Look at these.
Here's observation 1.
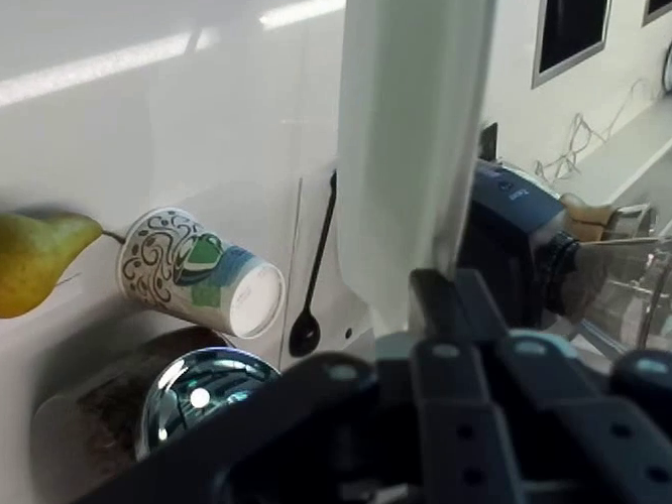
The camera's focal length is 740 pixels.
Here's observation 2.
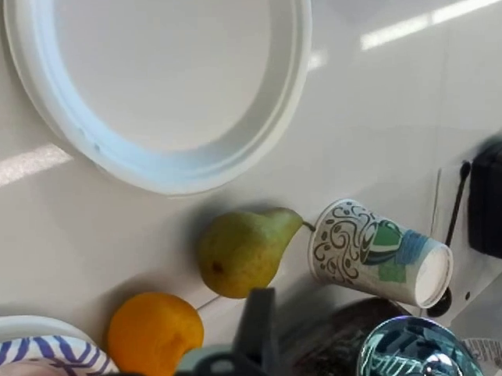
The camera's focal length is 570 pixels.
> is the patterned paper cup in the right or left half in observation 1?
Left
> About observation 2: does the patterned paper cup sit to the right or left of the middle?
Right
